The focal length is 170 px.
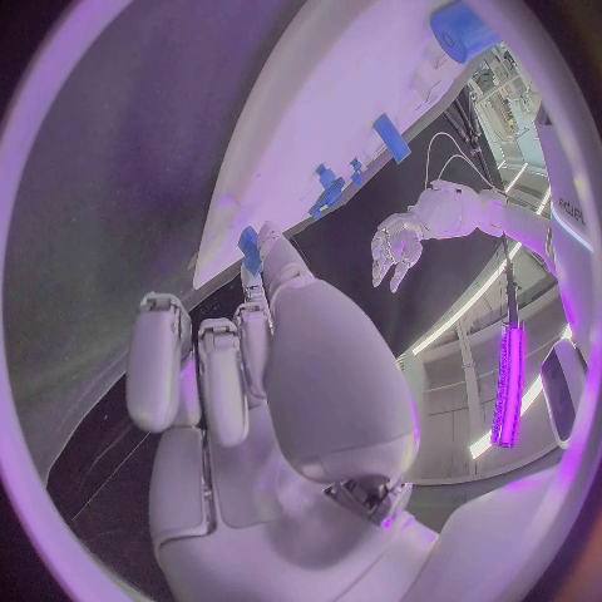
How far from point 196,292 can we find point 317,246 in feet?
3.448

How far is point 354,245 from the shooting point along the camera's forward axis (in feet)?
3.741

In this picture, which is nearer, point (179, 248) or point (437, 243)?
point (179, 248)

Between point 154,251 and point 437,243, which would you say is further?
point 437,243

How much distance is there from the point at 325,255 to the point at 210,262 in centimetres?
108.6

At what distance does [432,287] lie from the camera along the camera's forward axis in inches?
41.55

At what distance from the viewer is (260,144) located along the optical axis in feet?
0.195

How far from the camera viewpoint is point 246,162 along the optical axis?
2.63 inches

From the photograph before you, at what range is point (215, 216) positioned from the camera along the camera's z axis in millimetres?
92

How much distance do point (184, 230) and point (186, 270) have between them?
51mm

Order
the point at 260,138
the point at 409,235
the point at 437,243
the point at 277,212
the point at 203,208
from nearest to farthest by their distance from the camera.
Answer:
the point at 260,138 < the point at 203,208 < the point at 277,212 < the point at 409,235 < the point at 437,243

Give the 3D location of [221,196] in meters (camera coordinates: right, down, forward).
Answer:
(-0.041, -0.046, 0.082)

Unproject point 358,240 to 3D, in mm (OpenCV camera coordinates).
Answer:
(445, -341, 1121)

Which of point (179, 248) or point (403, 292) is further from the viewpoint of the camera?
point (403, 292)

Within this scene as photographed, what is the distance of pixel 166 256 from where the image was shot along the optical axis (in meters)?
0.090

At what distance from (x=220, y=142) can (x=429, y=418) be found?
11.603 feet

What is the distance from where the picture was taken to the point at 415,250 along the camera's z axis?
1.009ft

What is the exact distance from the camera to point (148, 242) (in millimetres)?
67

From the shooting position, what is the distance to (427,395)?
2.269 meters

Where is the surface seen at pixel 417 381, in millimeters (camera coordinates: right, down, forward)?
(1954, 1048, 2180)

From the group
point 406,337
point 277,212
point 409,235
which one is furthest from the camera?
point 406,337

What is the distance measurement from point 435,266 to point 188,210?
4.770 ft

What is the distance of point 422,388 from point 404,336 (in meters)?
1.905
